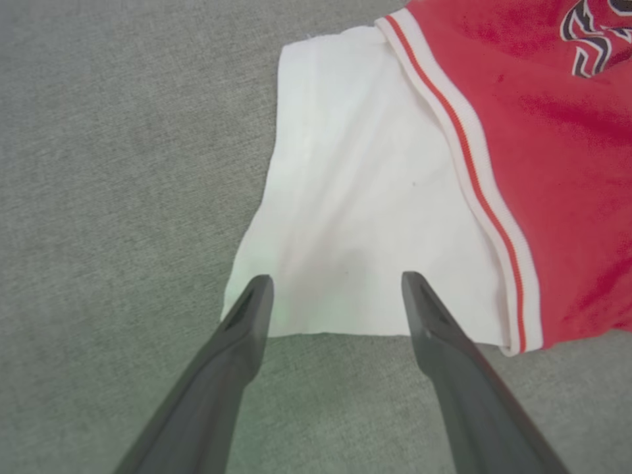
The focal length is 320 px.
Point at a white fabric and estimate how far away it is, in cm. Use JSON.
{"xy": [363, 218], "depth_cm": 14.7}
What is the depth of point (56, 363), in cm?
12.9
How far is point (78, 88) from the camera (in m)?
0.15
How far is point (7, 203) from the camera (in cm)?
13.8
